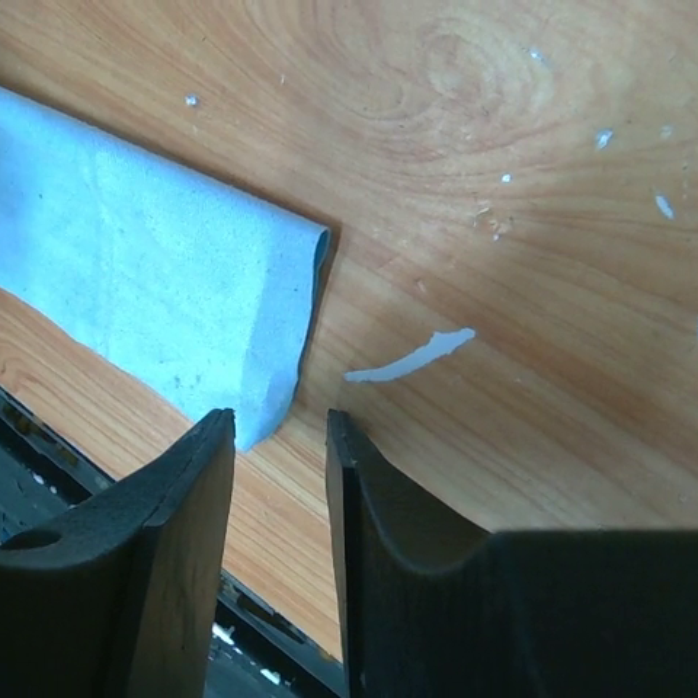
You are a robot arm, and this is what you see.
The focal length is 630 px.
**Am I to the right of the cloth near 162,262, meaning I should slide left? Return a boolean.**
True

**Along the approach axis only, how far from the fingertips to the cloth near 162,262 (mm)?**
37mm

